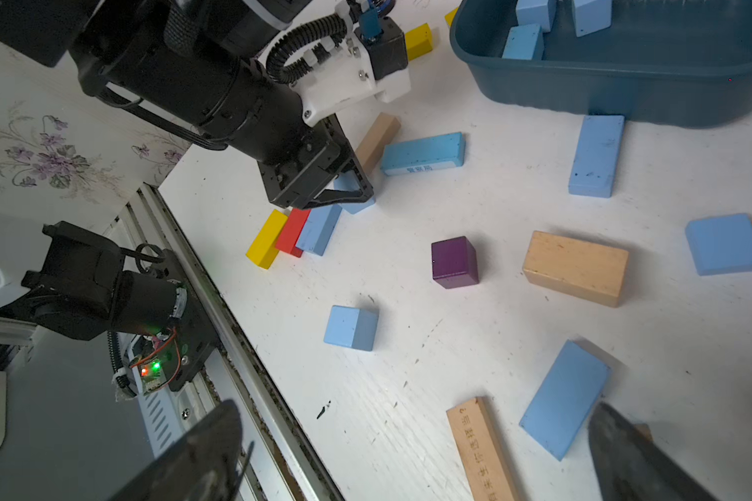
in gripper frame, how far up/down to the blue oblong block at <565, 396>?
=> Go 4in down.
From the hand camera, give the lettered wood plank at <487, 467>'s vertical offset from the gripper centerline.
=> Nudge it 5in down.
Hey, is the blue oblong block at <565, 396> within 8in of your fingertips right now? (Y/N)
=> Y
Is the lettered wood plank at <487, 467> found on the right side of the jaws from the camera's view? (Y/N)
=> Y
